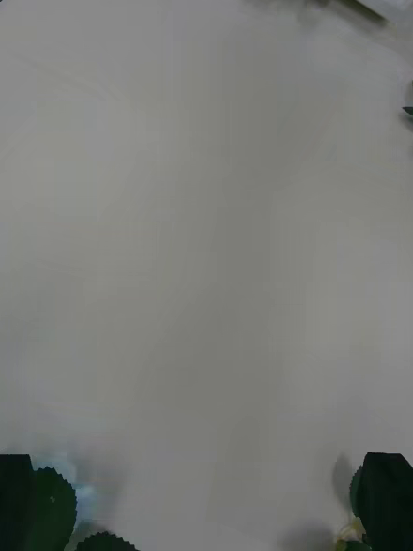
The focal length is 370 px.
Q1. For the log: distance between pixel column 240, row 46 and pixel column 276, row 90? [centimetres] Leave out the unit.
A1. 8.8

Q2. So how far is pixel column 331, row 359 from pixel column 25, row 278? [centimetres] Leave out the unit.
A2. 33.0

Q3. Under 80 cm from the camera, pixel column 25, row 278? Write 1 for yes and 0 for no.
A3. 1

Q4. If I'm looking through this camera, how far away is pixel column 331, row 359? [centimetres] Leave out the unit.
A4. 40.2

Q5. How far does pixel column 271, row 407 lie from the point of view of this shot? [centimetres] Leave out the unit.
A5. 36.9

